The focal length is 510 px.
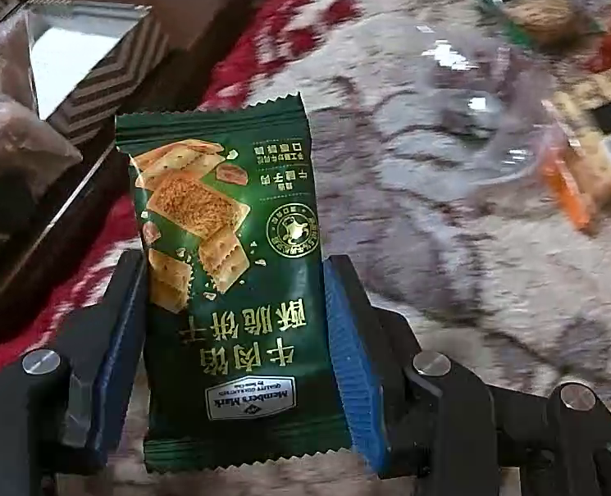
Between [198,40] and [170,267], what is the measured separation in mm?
261

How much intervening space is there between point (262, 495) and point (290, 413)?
9.4cm

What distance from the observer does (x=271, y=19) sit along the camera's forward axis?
0.33 metres

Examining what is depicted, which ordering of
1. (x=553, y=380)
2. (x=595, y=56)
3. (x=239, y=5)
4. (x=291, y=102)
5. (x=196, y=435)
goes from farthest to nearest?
(x=239, y=5)
(x=595, y=56)
(x=553, y=380)
(x=291, y=102)
(x=196, y=435)

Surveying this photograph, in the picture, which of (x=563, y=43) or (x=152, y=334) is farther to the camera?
(x=563, y=43)

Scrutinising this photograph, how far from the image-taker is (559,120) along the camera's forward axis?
0.20 meters

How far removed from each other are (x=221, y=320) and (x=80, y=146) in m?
0.24

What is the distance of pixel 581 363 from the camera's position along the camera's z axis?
0.17 meters

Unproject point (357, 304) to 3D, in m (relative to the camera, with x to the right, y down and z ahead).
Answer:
(0.011, 0.012, 0.105)

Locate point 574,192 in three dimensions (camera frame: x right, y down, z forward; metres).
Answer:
(0.118, -0.019, 0.197)

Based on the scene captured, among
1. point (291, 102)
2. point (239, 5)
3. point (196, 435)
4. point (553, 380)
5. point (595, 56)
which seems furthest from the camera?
point (239, 5)

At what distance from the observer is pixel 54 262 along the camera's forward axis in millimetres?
288

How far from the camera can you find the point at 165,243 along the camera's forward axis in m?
0.12

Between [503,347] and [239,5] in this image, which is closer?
[503,347]

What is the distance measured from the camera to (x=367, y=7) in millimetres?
296

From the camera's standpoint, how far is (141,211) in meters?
0.12

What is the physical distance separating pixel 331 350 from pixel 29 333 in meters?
0.24

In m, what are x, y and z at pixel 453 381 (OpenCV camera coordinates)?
(0.026, 0.024, 0.083)

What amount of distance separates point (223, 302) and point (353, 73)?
198 millimetres

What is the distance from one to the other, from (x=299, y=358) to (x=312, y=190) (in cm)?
4.2

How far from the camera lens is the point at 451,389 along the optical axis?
0.08m

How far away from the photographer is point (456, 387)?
8.2 cm
